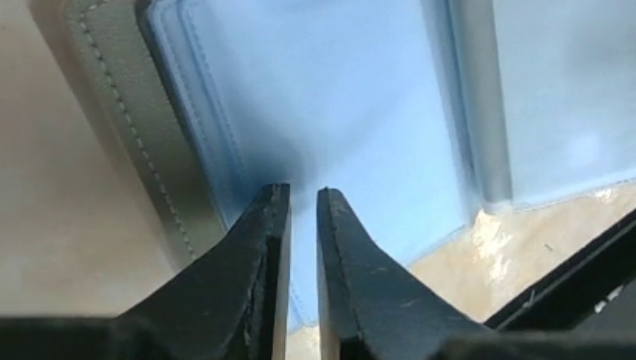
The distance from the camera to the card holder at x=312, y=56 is 0.14 meters.
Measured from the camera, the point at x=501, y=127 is 0.17 meters away.
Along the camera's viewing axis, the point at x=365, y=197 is 0.16 meters out.
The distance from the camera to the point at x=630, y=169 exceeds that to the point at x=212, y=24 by 0.06 meters.
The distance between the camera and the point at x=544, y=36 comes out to 0.16 meters.
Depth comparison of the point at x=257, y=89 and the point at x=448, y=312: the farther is the point at x=257, y=89.
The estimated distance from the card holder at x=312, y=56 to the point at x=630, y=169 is 0.10 meters.
